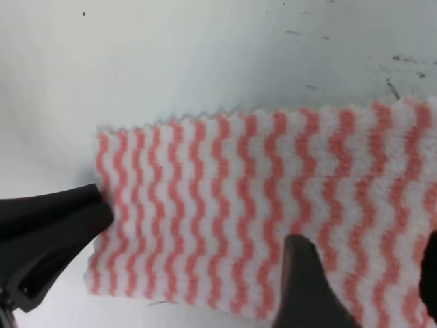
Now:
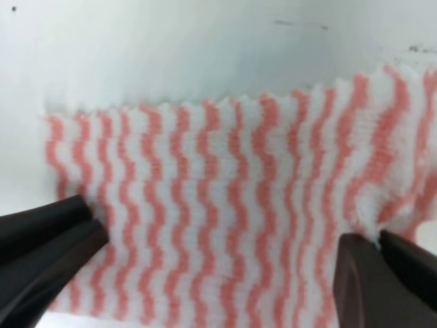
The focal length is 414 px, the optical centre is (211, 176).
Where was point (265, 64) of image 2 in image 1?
[277, 67]
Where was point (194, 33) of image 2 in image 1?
[222, 39]
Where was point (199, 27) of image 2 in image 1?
[226, 34]
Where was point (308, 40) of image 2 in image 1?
[313, 48]
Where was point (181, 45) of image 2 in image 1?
[211, 49]
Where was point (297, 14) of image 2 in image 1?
[306, 25]
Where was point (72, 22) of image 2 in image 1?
[127, 27]
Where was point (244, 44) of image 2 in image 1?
[261, 50]
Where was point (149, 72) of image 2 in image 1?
[184, 70]
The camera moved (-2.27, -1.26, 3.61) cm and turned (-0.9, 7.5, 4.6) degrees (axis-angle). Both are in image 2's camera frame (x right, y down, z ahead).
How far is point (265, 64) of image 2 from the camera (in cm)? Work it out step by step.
In image 1: (277, 67)
Lens distortion: small
With the camera's turn undone = (277, 67) rotated by (0.9, -7.5, -4.6) degrees = (213, 58)
Shift in x = 213 - 265 = -52 px
Pixels from centre = 213 - 211 = 2 px
Depth = (focal length * move right - pixels from centre * move ahead) / shift = (414 * (-2.27) - 2 * 3.61) / (-52) = (-939.78 - 7.22) / (-52) = -947 / (-52) = 18.2 cm
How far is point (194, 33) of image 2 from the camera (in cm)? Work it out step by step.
In image 1: (222, 39)
Lens distortion: small
With the camera's turn undone = (222, 39) rotated by (0.9, -7.5, -4.6) degrees = (156, 33)
Shift in x = 156 - 194 = -38 px
Pixels from centre = 156 - 211 = -55 px
Depth = (focal length * move right - pixels from centre * move ahead) / shift = (414 * (-2.27) - (-55) * 3.61) / (-38) = (-939.78 - (-198.55)) / (-38) = -741.23 / (-38) = 19.5 cm
